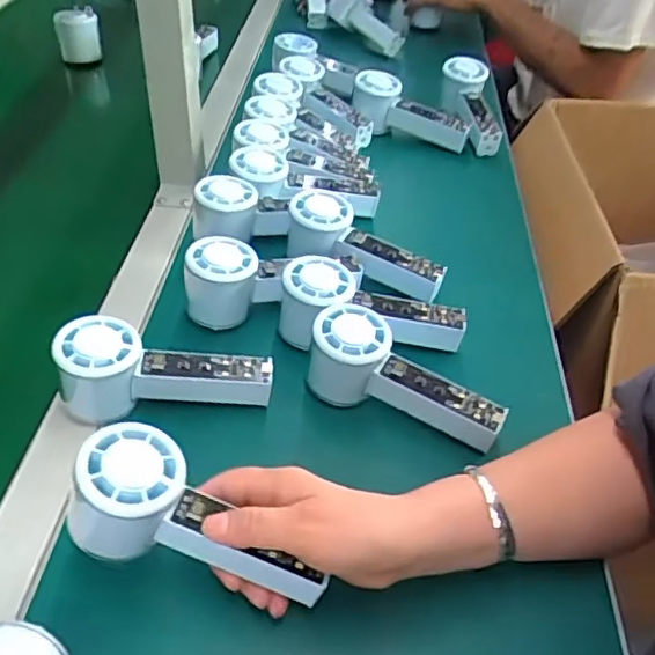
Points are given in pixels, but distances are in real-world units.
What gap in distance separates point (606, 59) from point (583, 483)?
805mm

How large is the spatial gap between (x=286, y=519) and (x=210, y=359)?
170 millimetres

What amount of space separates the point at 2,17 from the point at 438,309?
3.308ft

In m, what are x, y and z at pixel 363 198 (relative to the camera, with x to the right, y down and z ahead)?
(0.038, -0.135, 0.703)

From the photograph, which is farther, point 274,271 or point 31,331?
point 31,331

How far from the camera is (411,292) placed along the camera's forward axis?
61.3 centimetres

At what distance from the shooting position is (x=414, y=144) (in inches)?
33.65

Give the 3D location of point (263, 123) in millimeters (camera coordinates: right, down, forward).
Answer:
(-71, -225, 738)

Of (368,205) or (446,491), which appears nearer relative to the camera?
(446,491)

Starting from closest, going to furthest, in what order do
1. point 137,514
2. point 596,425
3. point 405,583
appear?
point 137,514, point 405,583, point 596,425

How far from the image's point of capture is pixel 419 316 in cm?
55.8

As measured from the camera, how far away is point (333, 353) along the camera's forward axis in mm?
487

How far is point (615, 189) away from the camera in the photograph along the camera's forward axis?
947mm

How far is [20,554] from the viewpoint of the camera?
1.377ft

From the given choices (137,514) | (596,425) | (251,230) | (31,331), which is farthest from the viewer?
(31,331)

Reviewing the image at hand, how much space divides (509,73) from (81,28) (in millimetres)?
823

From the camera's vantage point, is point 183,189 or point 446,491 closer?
point 446,491

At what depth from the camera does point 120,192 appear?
0.729m

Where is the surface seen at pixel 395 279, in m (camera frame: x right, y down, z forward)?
(0.062, -0.044, 0.612)

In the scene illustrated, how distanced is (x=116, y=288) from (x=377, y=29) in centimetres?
75.9

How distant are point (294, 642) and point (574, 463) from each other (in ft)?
0.661

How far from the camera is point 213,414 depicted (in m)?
0.509

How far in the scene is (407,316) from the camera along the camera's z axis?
0.555 metres
